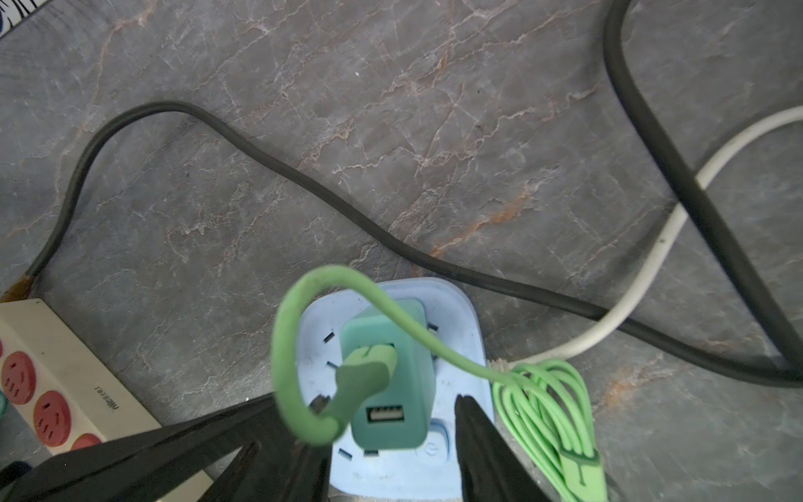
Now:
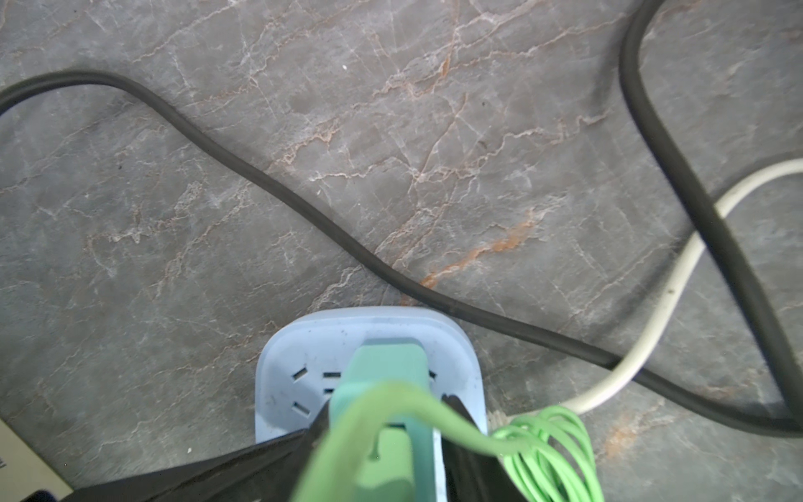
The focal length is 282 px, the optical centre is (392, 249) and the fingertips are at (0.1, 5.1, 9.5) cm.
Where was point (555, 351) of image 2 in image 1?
[549, 308]
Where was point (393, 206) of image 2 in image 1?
[402, 190]
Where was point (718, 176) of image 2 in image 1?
[713, 136]
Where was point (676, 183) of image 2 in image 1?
[650, 145]
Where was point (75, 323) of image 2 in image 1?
[160, 300]
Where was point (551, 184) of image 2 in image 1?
[544, 158]
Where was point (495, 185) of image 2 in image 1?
[492, 163]
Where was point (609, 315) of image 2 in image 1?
[605, 276]
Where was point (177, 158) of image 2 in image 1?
[229, 164]
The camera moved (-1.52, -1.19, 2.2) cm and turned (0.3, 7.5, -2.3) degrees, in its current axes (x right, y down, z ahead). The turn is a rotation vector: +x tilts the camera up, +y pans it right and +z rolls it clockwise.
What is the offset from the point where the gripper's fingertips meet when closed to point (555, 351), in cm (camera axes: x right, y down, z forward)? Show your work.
Same point in image 1: (549, 308)
Lens distortion: small
With the camera's turn undone = (549, 308) rotated by (-0.3, -7.5, 2.3) degrees = (502, 311)
Shift in x = 502 - 555 = -53 px
Pixels from centre = 502 - 392 = 110 px
Depth = (focal length × move right - pixels from centre × move ahead) / shift = (282 × (-1.52) - 110 × 2.2) / (-53) = (-428.64 - 242) / (-53) = -670.64 / (-53) = 12.7 cm
Right of the camera ≈ 7.4 cm
Down from the camera ≈ 4.3 cm
From the fingertips = (right, down, depth) - fingertips = (7.4, 4.3, 12.7) - (0.1, 5.1, 9.5) = (7.3, -0.8, 3.2) cm
If I closed now, would that point be between the fingertips? no
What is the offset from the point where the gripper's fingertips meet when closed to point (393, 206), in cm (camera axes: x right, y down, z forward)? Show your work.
Same point in image 1: (402, 190)
Lens distortion: small
With the camera's turn undone = (402, 190) rotated by (-0.3, -7.5, 2.3) degrees = (367, 191)
Shift in x = 367 - 393 = -26 px
Pixels from centre = 367 - 392 = -25 px
Depth = (focal length × move right - pixels from centre × move ahead) / shift = (282 × (-1.52) - (-25) × 2.2) / (-26) = (-428.64 - (-55)) / (-26) = -373.64 / (-26) = 14.4 cm
Right of the camera ≈ 0.1 cm
Down from the camera ≈ -2.0 cm
From the fingertips = (right, down, depth) - fingertips = (0.1, -2.0, 14.4) - (0.1, 5.1, 9.5) = (0.0, -7.1, 4.9) cm
If I closed now, would that point be between the fingertips? no
